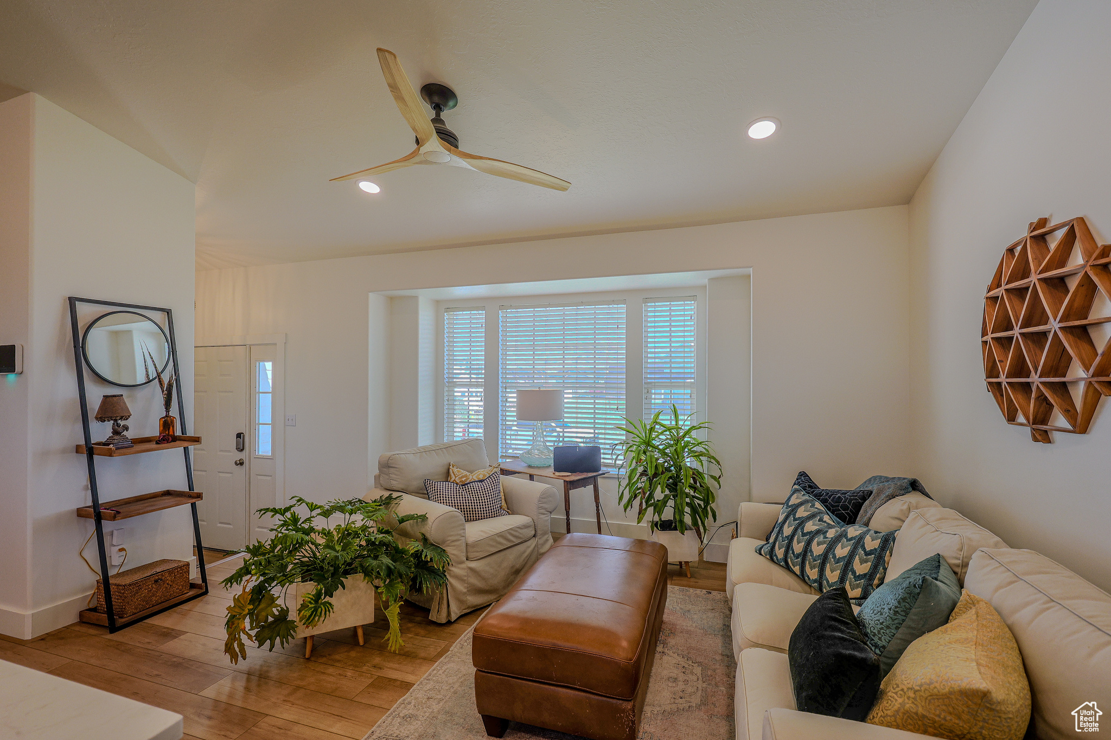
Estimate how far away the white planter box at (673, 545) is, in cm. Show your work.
Edges: (650, 538), (698, 538)
Real size ≈ 33.3 cm
Size in pixels = 698 − 650 = 48 px
Focal length ≈ 510 px
Depth = focal length × real size ÷ size in pixels = 510 × 33.3 ÷ 48 = 353.8 cm
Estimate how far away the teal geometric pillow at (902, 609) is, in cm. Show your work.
Edges: (868, 644), (953, 571)
Real size ≈ 30.6 cm
Size in pixels = √((953 − 868)² + (644 − 571)²) = 112 px
Depth = focal length × real size ÷ size in pixels = 510 × 30.6 ÷ 112 = 139.3 cm
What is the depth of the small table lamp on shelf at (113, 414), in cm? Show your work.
Edges: (112, 394), (115, 448)
Real size ≈ 29.7 cm
Size in pixels = √((115 − 112)² + (448 − 394)²) = 54 px
Depth = focal length × real size ÷ size in pixels = 510 × 29.7 ÷ 54 = 280.5 cm
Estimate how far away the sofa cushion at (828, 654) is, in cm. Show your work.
Edges: (835, 587), (858, 721)
Real size ≈ 33.1 cm
Size in pixels = √((858 − 835)² + (721 − 587)²) = 136 px
Depth = focal length × real size ÷ size in pixels = 510 × 33.1 ÷ 136 = 124.1 cm
